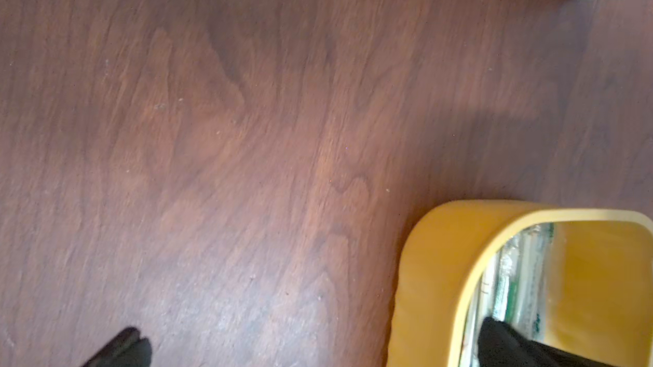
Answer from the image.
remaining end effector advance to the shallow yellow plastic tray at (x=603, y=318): 9.6 centimetres
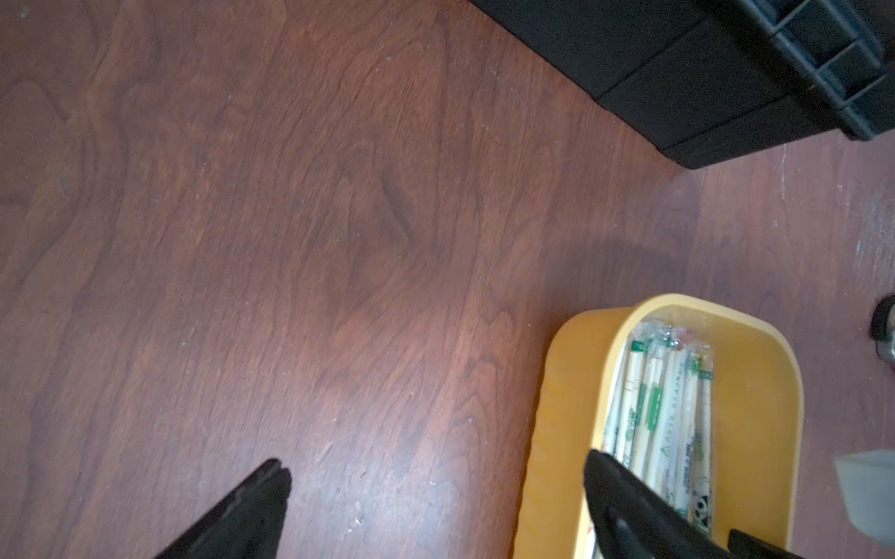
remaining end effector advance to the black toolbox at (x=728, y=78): 14.4 centimetres
